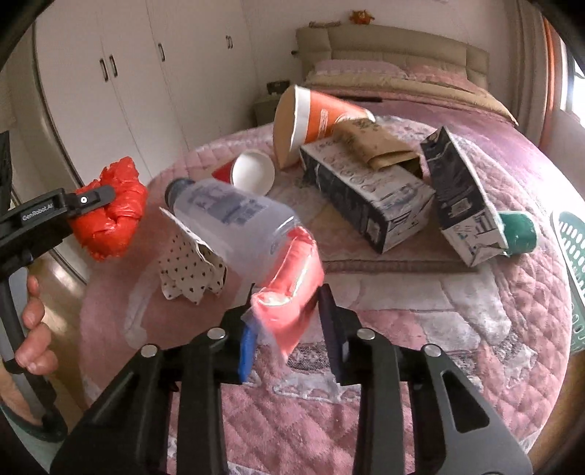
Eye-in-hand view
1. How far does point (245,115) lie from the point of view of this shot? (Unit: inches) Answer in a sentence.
Point (245,115) appears at a camera distance of 71.6 inches.
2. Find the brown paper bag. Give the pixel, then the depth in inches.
(377,143), 6.9 inches
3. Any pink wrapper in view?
Yes.
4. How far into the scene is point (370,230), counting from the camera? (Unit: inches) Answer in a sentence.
Point (370,230) sits 6.2 inches from the camera.
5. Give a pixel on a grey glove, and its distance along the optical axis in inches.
I can't tell, because I don't see any grey glove.
